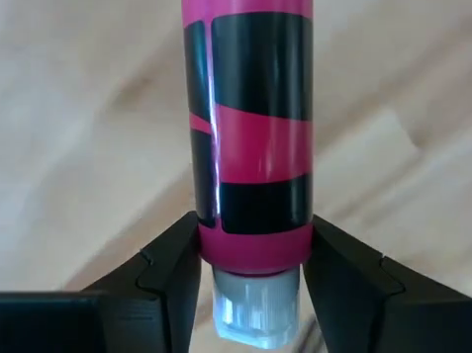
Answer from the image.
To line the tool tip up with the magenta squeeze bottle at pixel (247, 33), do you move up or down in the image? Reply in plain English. For the jaws to point directly at the magenta squeeze bottle, the camera frame direction is up.
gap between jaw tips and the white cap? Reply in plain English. Distance from the fingertips to the white cap: 2.8 centimeters.
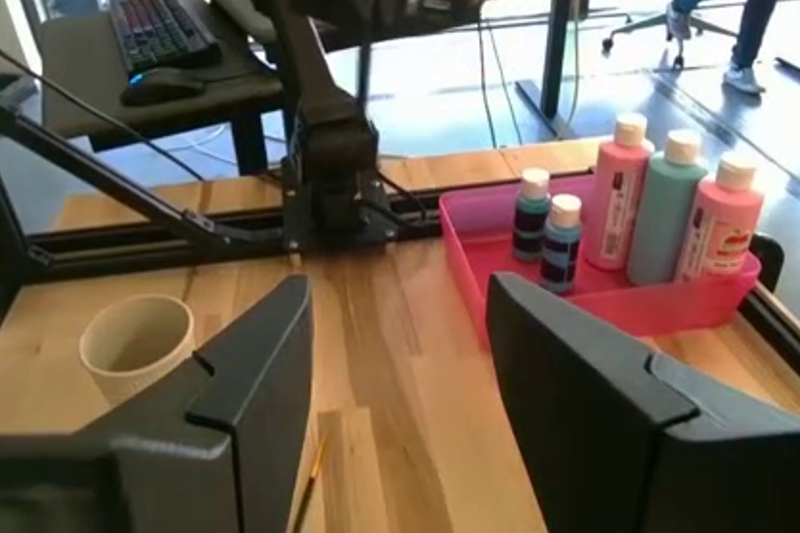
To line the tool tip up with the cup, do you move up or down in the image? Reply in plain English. For the jaws to point directly at the cup, the camera frame direction is down.
